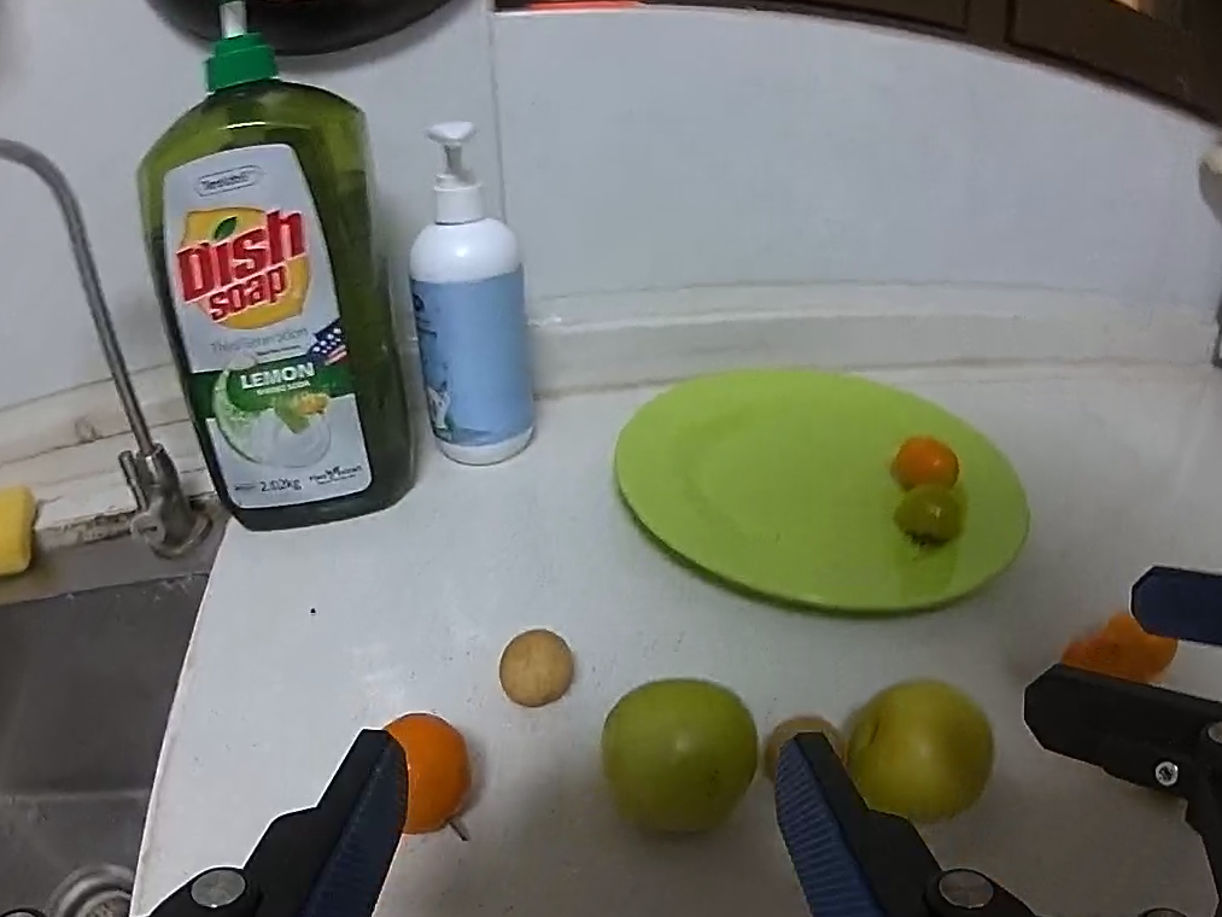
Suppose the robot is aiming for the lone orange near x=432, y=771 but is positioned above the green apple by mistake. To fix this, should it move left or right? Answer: Left.
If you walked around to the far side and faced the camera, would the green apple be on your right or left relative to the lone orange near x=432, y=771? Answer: Left.
